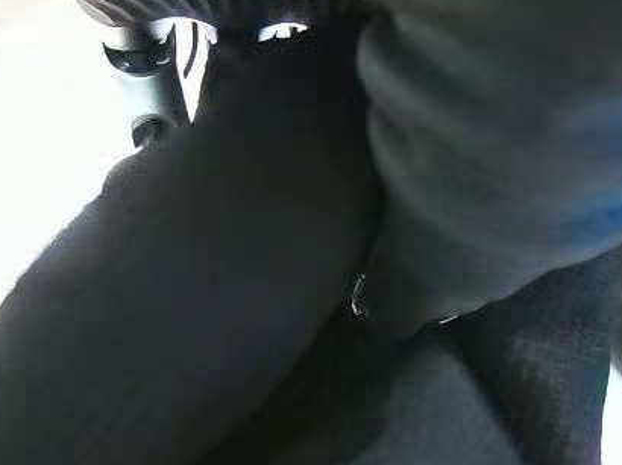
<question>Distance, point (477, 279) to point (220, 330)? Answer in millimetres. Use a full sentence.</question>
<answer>The straight-line distance between point (477, 279) and point (220, 330) is 37 millimetres.</answer>
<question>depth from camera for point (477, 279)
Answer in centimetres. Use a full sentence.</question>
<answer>The estimated depth of point (477, 279) from the camera is 6.8 centimetres.</answer>
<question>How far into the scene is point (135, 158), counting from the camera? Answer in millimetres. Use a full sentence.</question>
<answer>From the viewpoint of this photo, point (135, 158) is 69 millimetres away.</answer>
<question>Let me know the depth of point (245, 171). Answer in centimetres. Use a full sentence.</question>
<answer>Point (245, 171) sits 6.5 centimetres from the camera.</answer>
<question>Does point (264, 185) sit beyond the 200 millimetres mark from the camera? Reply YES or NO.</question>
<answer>NO</answer>
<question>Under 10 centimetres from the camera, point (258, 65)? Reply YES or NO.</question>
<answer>YES</answer>
